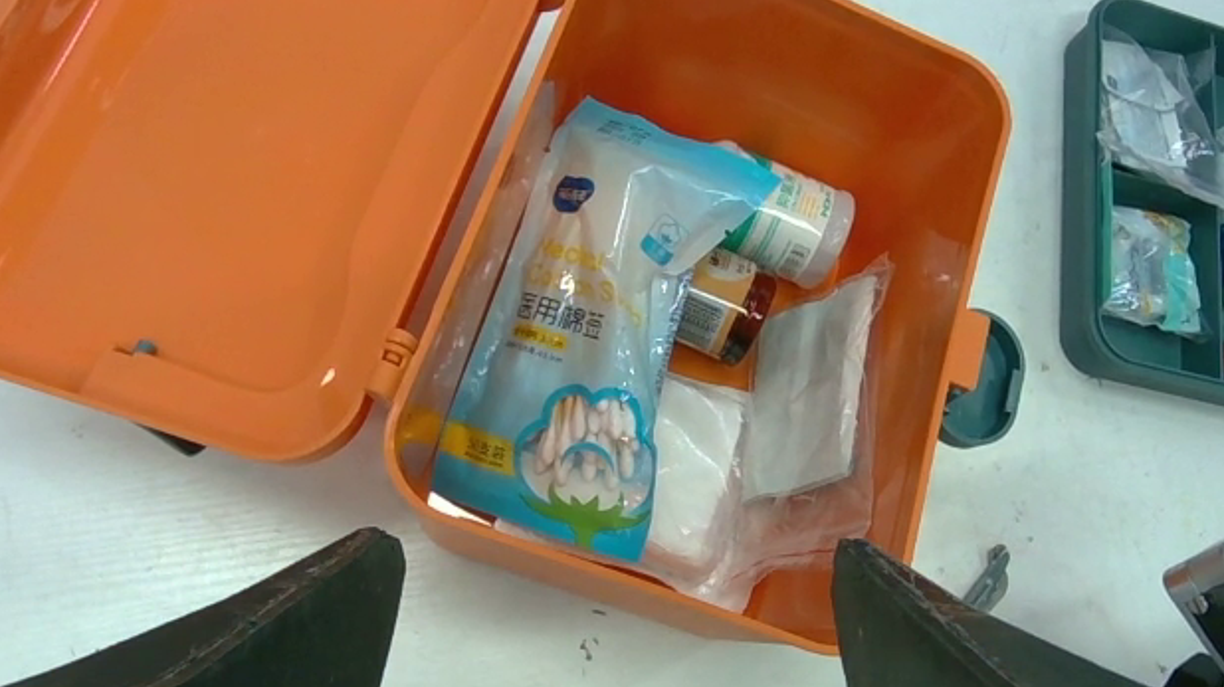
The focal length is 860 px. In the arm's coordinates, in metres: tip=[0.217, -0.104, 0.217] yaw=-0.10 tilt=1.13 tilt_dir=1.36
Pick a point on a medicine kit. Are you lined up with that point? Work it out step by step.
Medicine kit: at (171, 220)
Where the gripper would land if lowered straight down: (510, 611)
Offset right in the picture ≈ -0.120 m
Offset up in the picture ≈ 0.117 m
Picture right, in the arm's axes = (cos(yaw), sin(yaw)) = (cos(-0.10), sin(-0.10)) = (0.995, -0.100)
Picture up, in the arm's axes = (-sin(yaw), cos(yaw)) = (0.100, 0.995)
Move = offset right × picture right + offset up × picture up = -0.120 × (0.995, -0.100) + 0.117 × (0.100, 0.995) = (-0.108, 0.128) m
Target = tip + move = (0.217, -0.104) + (-0.108, 0.128) = (0.109, 0.024) m
Distance to move = √((-0.108)² + 0.128²) = 0.167 m
Lined up (within 0.02 m)? 0.167 ≥ 0.02, so no
